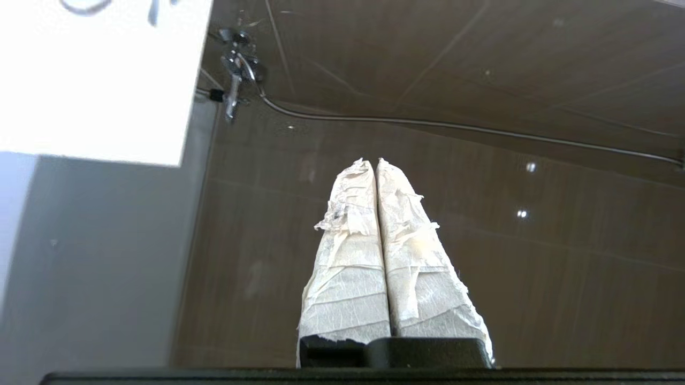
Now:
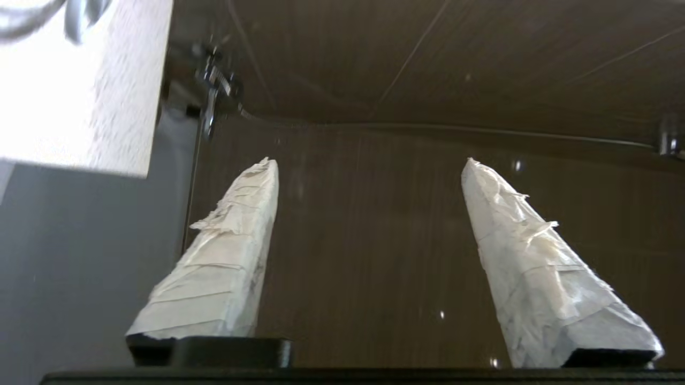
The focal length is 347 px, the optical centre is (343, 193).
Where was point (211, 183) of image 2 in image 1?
[226, 165]
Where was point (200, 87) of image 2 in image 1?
[224, 71]
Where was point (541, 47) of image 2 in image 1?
[579, 55]
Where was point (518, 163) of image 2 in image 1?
[535, 166]
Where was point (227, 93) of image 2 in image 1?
[251, 79]
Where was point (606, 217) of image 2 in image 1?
[619, 227]
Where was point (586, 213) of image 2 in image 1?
[600, 221]
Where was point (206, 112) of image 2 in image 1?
[229, 96]
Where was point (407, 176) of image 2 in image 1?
[422, 172]
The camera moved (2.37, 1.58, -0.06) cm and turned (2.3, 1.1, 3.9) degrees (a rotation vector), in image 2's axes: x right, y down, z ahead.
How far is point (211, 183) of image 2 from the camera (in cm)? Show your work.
Match in image 1: (226, 165)
Lens distortion: small
Without the rotation = (226, 165) rotated by (-2.3, -1.1, -3.9) degrees = (218, 187)
Disparity in x = 218 - 211 = 7 px, too small to triangulate
Estimated depth: about 118.5 cm
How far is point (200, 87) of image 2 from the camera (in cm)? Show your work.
Match in image 1: (224, 71)
Lens distortion: small
Without the rotation = (224, 71) rotated by (-2.3, -1.1, -3.9) degrees = (211, 94)
Disparity in x = 211 - 200 = 11 px
Pixels from centre = 211 - 343 = -132 px
Depth = (focal length * move right - pixels from centre * move ahead) / disparity = (347 * 2.37 - (-132) * (-0.06)) / 11 = (822.39 - 7.92) / 11 = 814.47 / 11 = 74.0 cm
